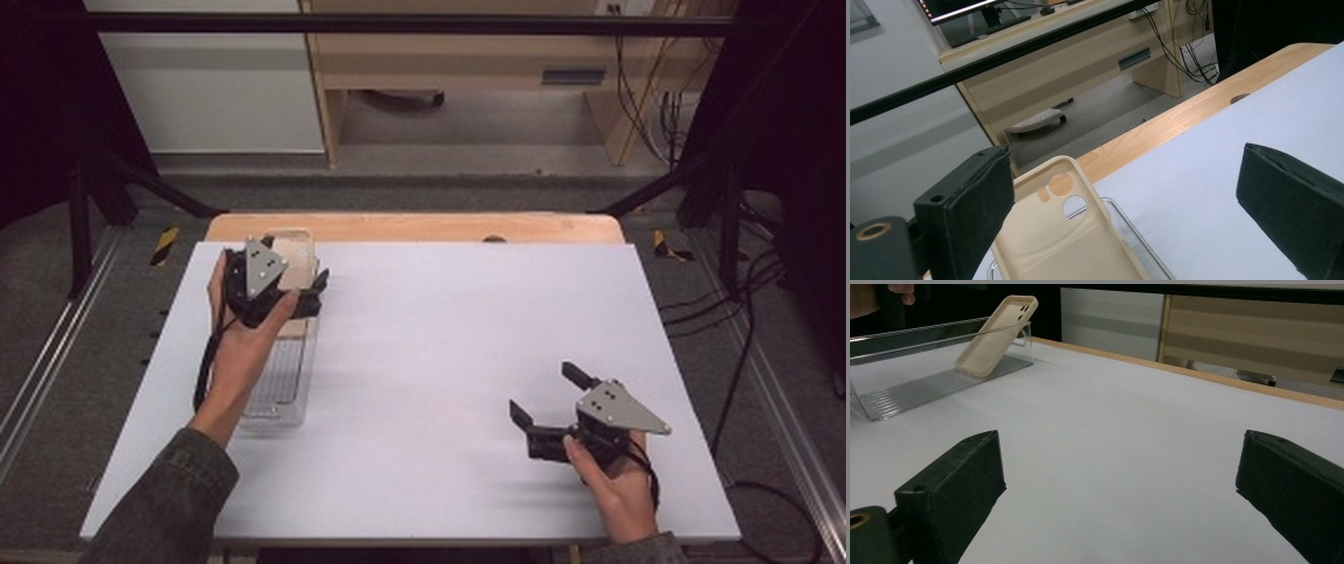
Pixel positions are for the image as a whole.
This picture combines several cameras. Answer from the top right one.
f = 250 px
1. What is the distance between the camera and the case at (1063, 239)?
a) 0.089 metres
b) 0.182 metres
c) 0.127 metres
b
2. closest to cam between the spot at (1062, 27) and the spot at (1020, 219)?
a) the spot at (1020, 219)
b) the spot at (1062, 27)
a
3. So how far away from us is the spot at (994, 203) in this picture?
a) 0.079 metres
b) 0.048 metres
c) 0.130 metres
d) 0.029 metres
a
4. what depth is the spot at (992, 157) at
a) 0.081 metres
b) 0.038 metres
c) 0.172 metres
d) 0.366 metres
a
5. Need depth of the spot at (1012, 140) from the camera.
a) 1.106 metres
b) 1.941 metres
b
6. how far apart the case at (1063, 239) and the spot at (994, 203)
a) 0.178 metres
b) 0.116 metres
b
